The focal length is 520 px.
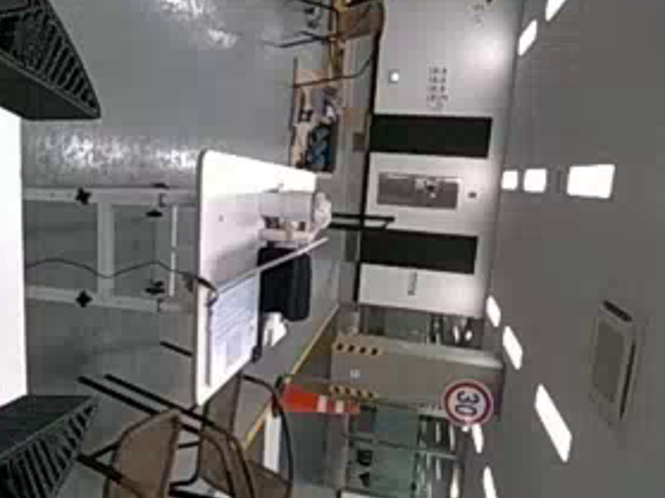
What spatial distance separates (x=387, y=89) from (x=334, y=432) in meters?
6.157

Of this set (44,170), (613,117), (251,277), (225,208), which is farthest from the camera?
(613,117)

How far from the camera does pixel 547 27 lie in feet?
22.693

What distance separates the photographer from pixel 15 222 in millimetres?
502

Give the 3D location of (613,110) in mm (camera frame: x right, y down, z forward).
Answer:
(2330, -1155, 4538)

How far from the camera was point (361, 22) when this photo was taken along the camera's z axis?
4.195 metres

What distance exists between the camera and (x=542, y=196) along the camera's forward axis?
645.7 cm

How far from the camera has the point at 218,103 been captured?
297.3 centimetres

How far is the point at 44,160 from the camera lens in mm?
1635

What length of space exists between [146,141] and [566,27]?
5.546 m

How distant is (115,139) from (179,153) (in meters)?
0.557

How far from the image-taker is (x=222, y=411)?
2.155 metres

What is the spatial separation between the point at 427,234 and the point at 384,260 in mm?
841

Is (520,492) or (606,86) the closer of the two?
(606,86)

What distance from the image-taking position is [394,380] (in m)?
7.526

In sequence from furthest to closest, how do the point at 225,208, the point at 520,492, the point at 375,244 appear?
the point at 375,244 > the point at 520,492 > the point at 225,208

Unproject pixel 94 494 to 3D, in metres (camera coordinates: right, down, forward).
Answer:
(-0.962, 0.993, 1.974)

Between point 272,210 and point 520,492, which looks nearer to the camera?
point 272,210

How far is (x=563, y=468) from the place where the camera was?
4.837 metres

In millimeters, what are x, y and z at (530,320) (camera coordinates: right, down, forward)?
(2366, 869, 6457)

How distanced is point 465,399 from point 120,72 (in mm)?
4495

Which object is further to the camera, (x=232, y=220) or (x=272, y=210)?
(x=272, y=210)

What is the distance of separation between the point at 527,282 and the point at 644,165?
3029mm
